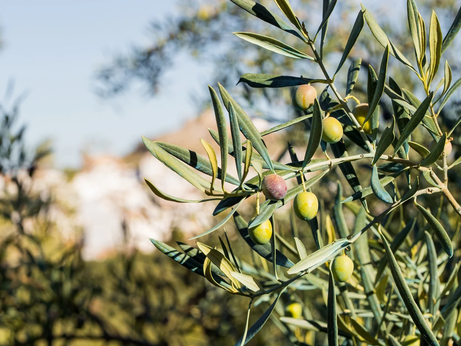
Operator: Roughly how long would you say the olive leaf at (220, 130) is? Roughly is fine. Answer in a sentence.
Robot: Measured along its longest side, the olive leaf at (220, 130) is about 6 cm.
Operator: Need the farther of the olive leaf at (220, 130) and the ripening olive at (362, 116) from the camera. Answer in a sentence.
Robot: Of the olive leaf at (220, 130) and the ripening olive at (362, 116), the more distant from the viewpoint is the ripening olive.
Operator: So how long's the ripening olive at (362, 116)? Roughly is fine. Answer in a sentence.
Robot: In the real world, the longest dimension of the ripening olive at (362, 116) is about 2 cm.
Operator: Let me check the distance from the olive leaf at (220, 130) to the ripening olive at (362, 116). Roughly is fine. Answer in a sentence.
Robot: The ripening olive at (362, 116) lies at a distance from the olive leaf at (220, 130) of about 12 cm.
